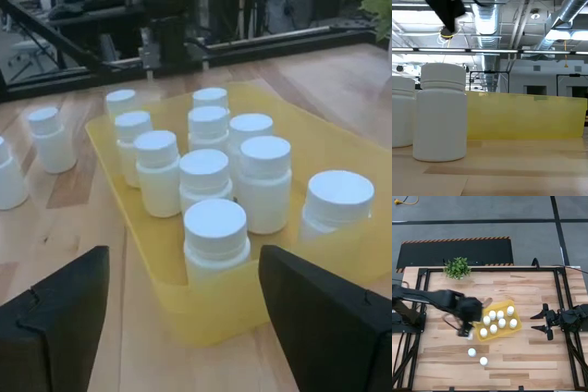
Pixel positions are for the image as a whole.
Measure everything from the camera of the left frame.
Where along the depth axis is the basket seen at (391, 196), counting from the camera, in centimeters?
Around 23.9 cm.
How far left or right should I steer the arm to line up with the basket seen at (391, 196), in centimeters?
Right 15.3 cm.
